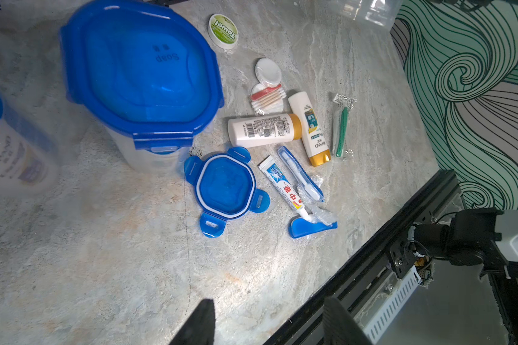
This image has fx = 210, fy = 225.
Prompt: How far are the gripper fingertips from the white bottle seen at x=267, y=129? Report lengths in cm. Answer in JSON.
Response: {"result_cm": 25.7}

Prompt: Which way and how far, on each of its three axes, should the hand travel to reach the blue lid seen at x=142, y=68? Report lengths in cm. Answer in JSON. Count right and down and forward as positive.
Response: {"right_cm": -7.6, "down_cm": -9.2, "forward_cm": 8.0}

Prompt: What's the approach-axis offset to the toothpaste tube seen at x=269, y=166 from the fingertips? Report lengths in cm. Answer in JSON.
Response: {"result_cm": 23.9}

